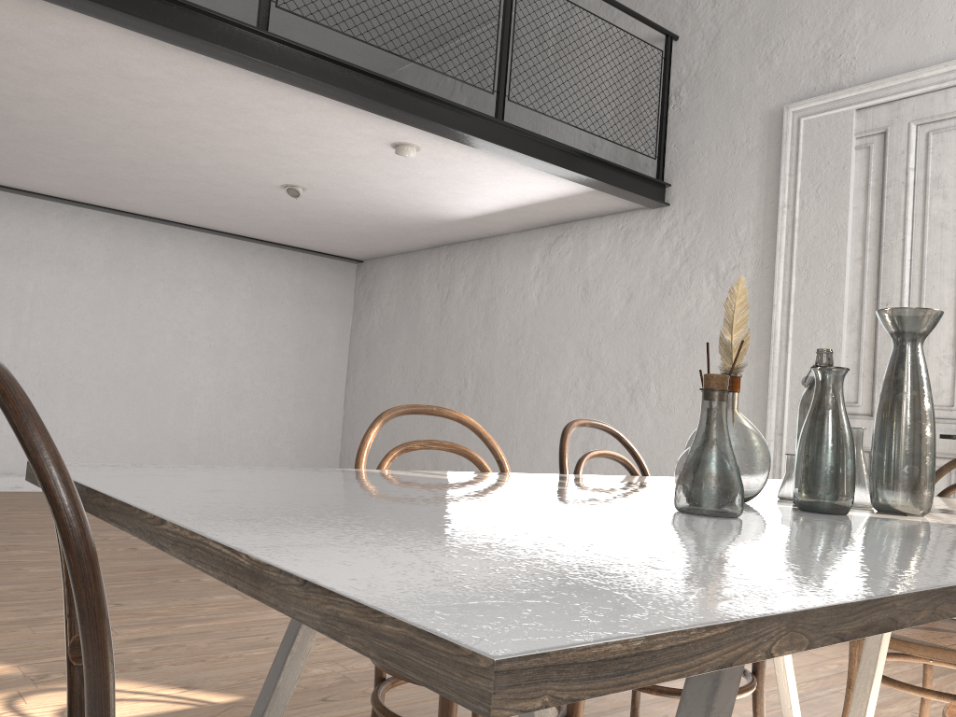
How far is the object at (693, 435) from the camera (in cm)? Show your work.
Edge pixels: (708, 344), (675, 472)
Real span ≈ 22.1 cm
Span in pixels = sqrt((708 - 675)^2 + (472 - 344)^2) = 132 px
Focal length ≈ 830 px
Distance = focal length * real span / span in pixels = 830 * 22.1 / 132 = 139.0 cm
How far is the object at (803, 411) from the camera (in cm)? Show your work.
Edge pixels: (832, 355), (795, 458)
Real span ≈ 20.8 cm
Span in pixels = sqrt((832 - 795)^2 + (458 - 355)^2) = 109 px
Distance = focal length * real span / span in pixels = 830 * 20.8 / 109 = 158.4 cm
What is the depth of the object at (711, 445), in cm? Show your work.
Edge pixels: (718, 374), (707, 516)
Real span ≈ 21.6 cm
Span in pixels = sqrt((718 - 707)^2 + (516 - 374)^2) = 142 px
Distance = focal length * real span / span in pixels = 830 * 21.6 / 142 = 126.3 cm
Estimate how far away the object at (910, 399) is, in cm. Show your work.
Edge pixels: (908, 306), (899, 514)
Real span ≈ 39.3 cm
Span in pixels = sqrt((908 - 899)^2 + (514 - 306)^2) = 208 px
Distance = focal length * real span / span in pixels = 830 * 39.3 / 208 = 156.8 cm
